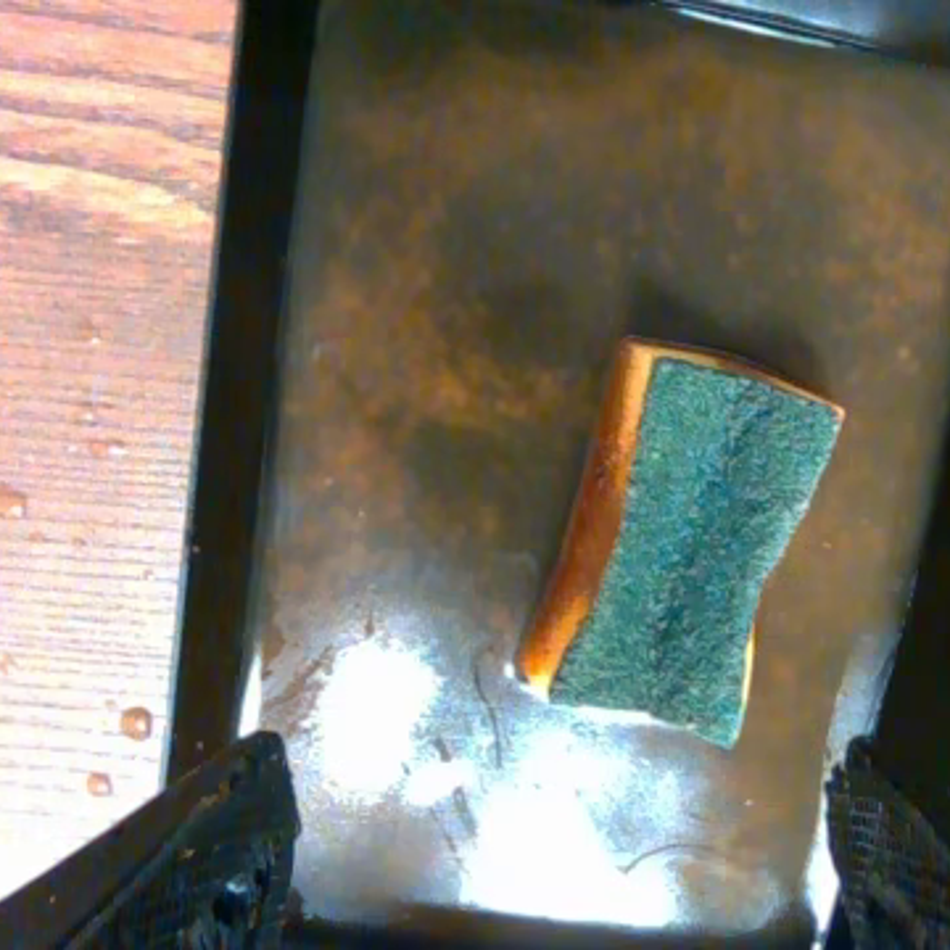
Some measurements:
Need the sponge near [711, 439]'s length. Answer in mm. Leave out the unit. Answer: 85
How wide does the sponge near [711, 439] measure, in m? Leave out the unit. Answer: 0.049
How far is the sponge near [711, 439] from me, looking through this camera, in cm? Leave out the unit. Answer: 19.5
